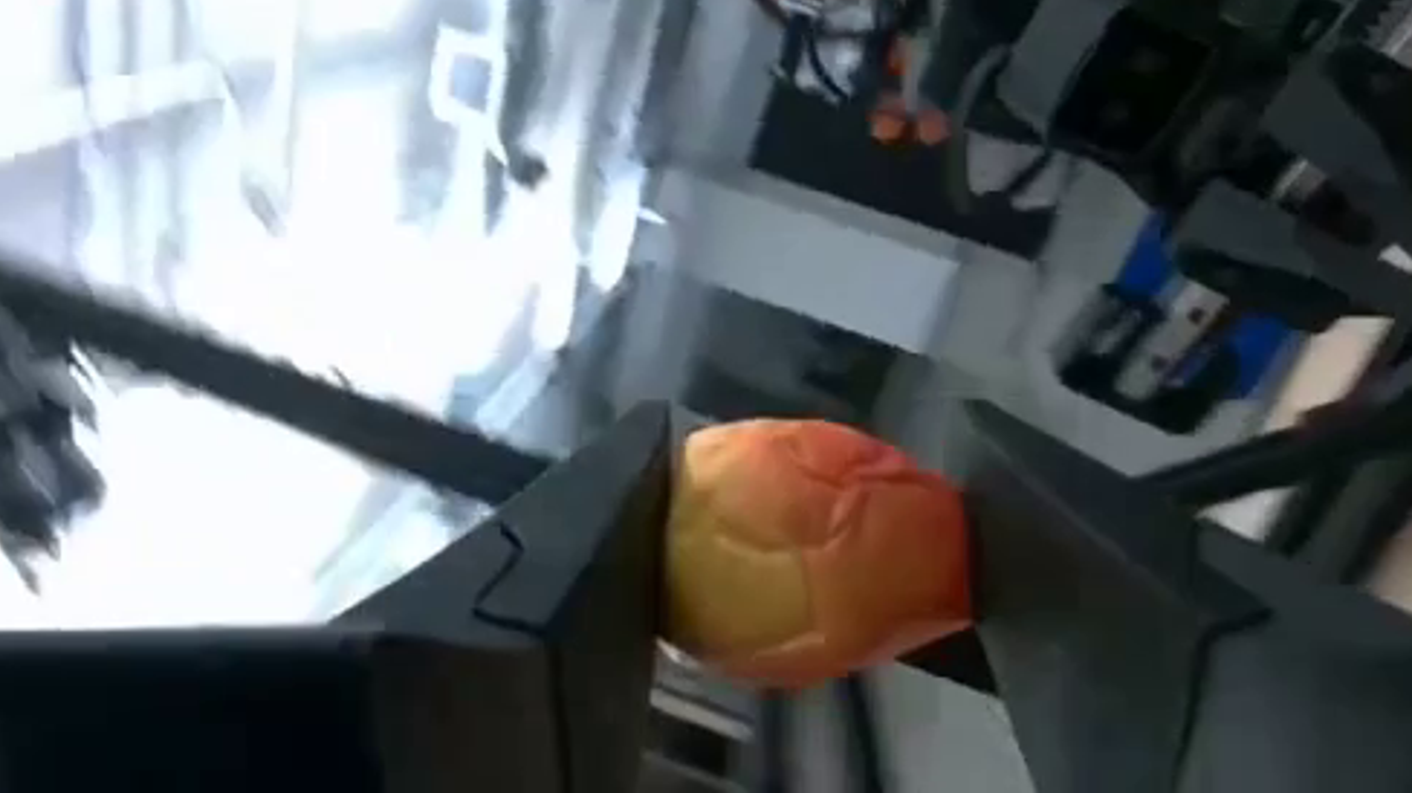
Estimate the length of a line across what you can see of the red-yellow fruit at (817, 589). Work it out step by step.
True span ≈ 2.6 cm
Endpoints: (815, 683), (823, 419)
Span in the image = √((823 - 815)² + (683 - 419)²) = 264 px
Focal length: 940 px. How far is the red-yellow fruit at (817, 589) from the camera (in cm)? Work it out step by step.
Distance from the camera = focal length · true span / span in the image = 940 · 2.6 / 264 = 9.3 cm
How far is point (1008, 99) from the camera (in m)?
0.313
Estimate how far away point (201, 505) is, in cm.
345.5
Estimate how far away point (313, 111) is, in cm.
362.5
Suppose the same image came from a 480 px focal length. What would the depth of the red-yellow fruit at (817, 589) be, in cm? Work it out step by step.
Distance from the camera = focal length · true span / span in the image = 480 · 2.6 / 264 = 4.7 cm
